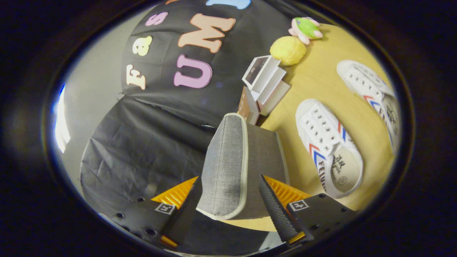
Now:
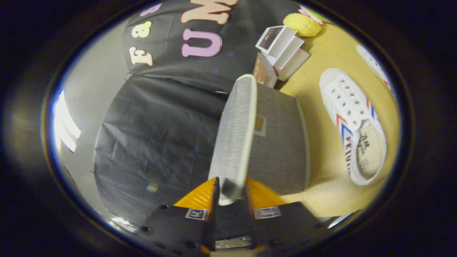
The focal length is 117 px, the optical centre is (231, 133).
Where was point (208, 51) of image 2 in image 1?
[198, 83]
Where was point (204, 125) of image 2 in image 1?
[190, 158]
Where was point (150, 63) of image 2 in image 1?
[142, 87]
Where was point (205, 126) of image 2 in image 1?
[191, 159]
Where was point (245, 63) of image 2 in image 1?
[231, 97]
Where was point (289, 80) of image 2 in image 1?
[270, 115]
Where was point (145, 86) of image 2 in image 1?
[135, 110]
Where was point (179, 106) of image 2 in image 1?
[166, 136]
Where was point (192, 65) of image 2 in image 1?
[181, 95]
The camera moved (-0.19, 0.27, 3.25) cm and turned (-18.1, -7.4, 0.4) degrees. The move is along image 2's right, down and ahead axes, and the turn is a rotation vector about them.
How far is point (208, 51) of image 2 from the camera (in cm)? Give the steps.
In image 1: (198, 83)
Lens distortion: too large to triangulate
Depth ≈ 70.9 cm
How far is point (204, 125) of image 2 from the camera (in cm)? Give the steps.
In image 1: (190, 158)
Lens distortion: too large to triangulate
Depth ≈ 101.1 cm
